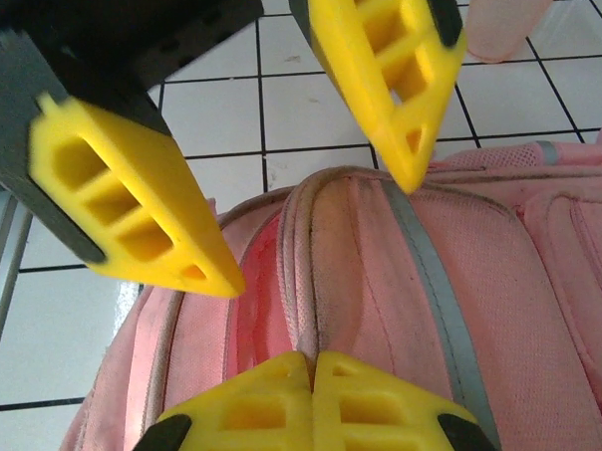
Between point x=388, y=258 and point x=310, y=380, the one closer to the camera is point x=310, y=380.
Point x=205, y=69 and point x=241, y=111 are 7cm apart.
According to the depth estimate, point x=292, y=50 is 43cm from the camera.
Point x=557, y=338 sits 16cm from the camera.
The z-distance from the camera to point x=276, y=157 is 36cm.
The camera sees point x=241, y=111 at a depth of 39cm.
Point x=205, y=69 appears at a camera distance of 41cm.
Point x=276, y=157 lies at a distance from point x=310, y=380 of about 30cm.
